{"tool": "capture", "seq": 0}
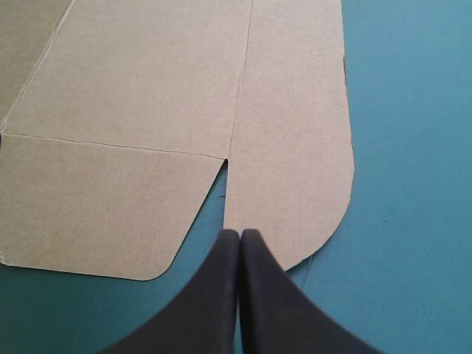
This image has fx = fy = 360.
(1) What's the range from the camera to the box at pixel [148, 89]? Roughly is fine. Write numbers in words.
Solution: Three hundred thirteen millimetres.
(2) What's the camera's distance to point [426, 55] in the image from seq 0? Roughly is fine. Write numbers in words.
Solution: Three hundred forty-two millimetres.
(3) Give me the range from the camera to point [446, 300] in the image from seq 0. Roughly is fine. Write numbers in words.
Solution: Two hundred thirty-five millimetres.
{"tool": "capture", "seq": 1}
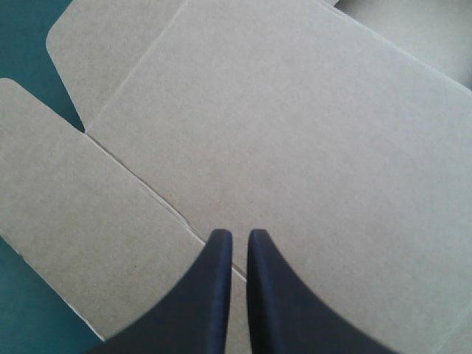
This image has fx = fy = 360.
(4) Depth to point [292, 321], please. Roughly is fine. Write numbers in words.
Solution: Seventy millimetres.
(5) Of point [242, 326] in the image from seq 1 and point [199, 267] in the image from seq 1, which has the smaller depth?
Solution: Point [199, 267] in the image from seq 1.
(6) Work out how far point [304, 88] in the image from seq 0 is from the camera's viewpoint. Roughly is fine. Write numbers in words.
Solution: Three hundred nineteen millimetres.
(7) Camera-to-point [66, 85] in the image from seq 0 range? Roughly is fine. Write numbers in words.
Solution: Three hundred thirteen millimetres.
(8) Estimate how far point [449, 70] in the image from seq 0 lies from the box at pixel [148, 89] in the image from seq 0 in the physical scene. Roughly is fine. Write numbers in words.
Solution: Two hundred sixty-nine millimetres.
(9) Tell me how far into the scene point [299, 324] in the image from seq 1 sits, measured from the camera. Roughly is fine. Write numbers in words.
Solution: Sixty-nine millimetres.
